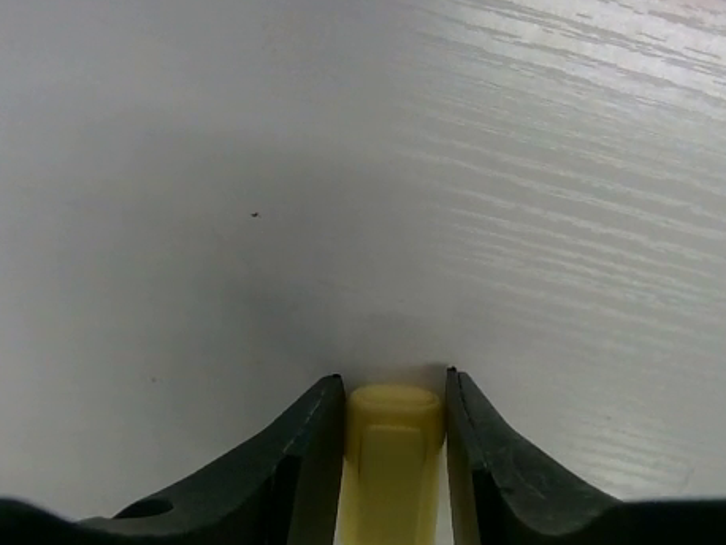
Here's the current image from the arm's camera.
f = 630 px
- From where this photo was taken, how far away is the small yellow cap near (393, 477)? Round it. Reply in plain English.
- Somewhere near 13 cm.
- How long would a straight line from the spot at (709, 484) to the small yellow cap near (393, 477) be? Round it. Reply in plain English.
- Best guess: 9 cm.
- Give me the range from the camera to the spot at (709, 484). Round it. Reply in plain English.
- Maybe 15 cm.
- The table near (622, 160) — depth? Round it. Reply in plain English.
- Estimated at 13 cm.
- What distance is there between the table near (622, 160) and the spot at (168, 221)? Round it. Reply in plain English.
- Estimated: 10 cm.
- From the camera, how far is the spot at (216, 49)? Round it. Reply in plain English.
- Around 14 cm.
